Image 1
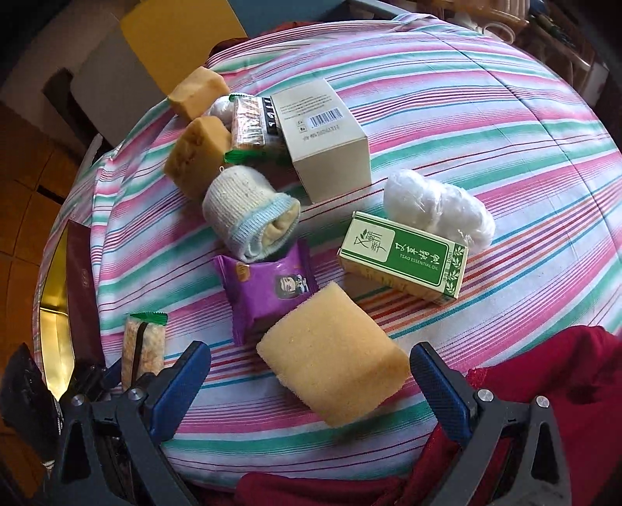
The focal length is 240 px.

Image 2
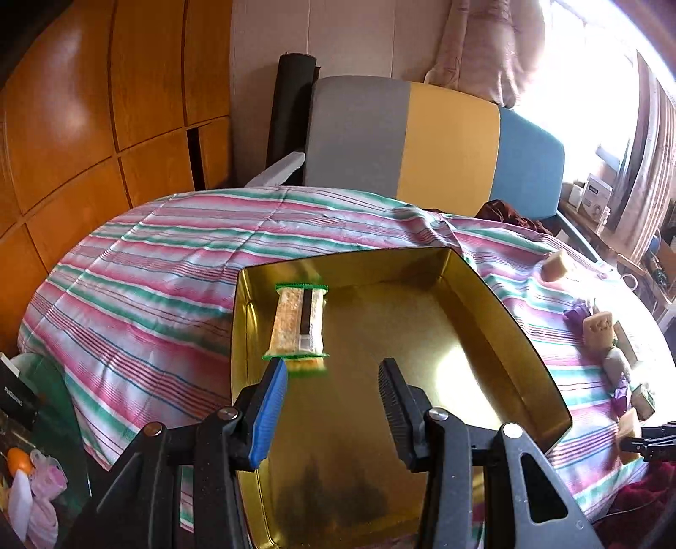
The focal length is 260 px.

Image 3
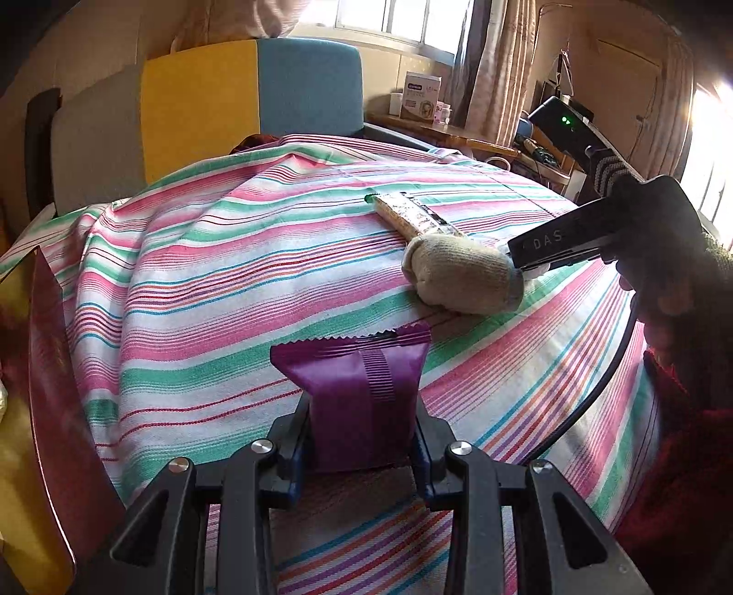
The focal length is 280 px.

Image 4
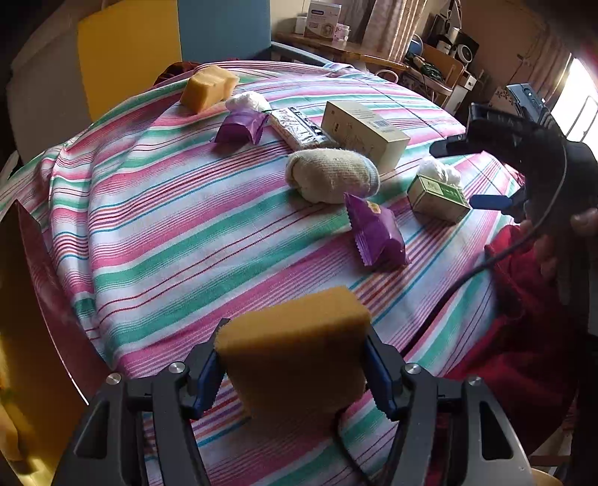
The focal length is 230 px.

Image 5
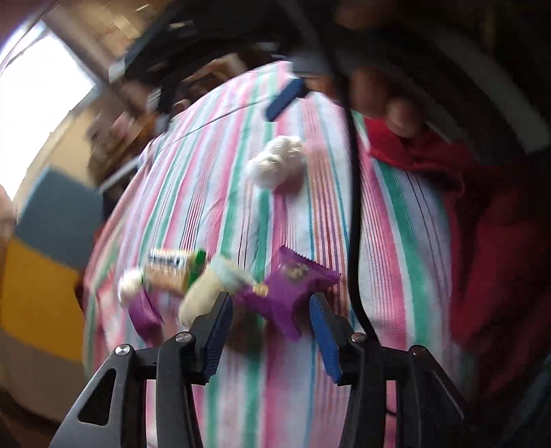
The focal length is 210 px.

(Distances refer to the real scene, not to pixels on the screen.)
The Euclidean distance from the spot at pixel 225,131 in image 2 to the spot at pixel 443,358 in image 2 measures 135.8 centimetres.
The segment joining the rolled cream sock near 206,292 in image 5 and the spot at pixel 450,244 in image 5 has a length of 20.7 centimetres.
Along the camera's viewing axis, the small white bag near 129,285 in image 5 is 24.4 centimetres out.
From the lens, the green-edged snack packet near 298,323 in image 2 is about 25.6 centimetres away.
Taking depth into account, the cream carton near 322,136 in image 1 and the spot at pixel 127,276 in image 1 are 25.1 centimetres apart.
